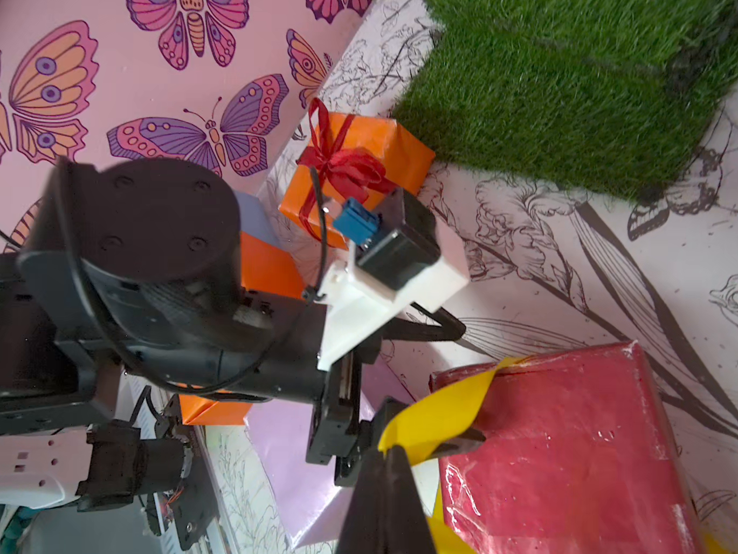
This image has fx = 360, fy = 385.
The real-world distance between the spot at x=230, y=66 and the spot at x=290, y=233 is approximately 0.293 meters.
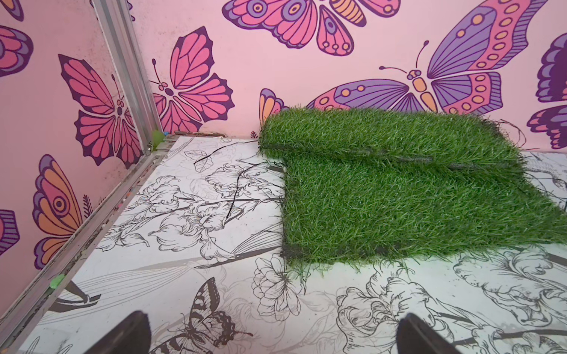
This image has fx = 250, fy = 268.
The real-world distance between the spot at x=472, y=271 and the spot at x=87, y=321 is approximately 0.359 meters.
